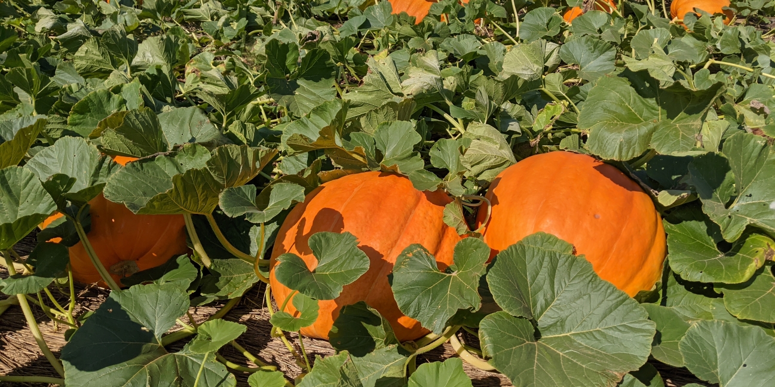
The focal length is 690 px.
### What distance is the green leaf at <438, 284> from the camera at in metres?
1.49

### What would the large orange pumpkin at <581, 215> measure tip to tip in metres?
0.45

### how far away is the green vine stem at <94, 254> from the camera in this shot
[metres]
1.70

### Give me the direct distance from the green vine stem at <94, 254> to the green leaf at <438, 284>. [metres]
0.86

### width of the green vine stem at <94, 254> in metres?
0.02

